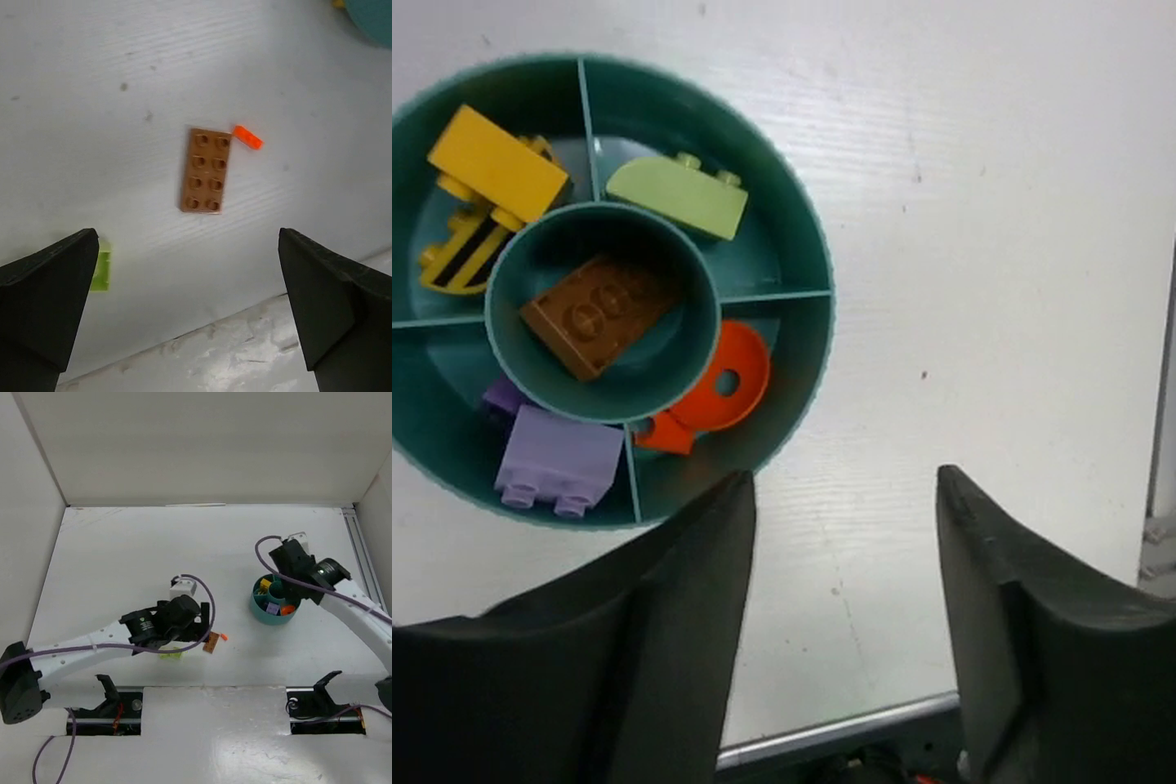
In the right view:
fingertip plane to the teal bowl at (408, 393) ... 5.5 cm
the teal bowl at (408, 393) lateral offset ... left 14.5 cm
